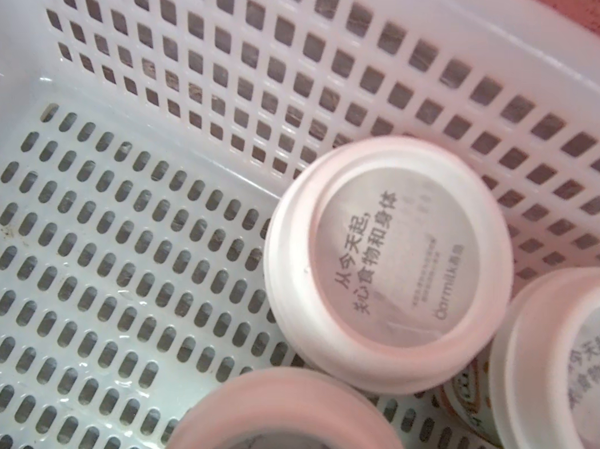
How wide is the small white-lidded yogurt cup seen at (389, 253) where the fingers would close on it? 2.6 in
What distance is the small white-lidded yogurt cup seen at (389, 253) from the camera at? 4.6 in
What's the depth to the pale perforated plastic basket? 7.1 in
